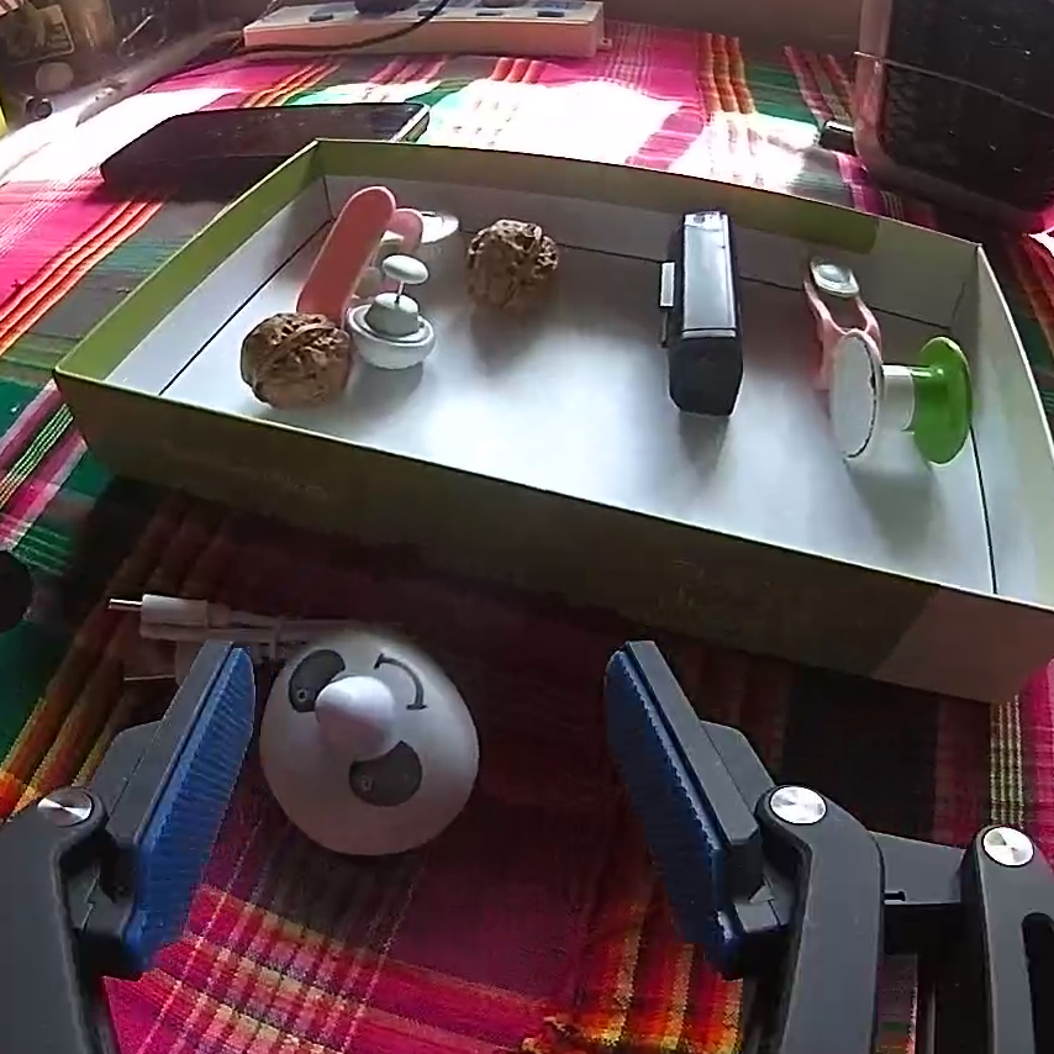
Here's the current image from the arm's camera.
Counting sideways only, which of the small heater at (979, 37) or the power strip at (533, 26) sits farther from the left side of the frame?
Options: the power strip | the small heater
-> the small heater
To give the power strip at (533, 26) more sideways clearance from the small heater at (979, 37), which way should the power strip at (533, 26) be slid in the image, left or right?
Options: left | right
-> left
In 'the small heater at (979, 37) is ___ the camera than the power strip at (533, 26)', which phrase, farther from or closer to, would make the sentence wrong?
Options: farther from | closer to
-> farther from
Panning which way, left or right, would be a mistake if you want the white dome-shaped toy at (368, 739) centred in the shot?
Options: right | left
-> right
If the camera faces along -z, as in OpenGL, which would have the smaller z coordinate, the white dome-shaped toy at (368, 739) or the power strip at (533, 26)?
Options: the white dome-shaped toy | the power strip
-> the power strip
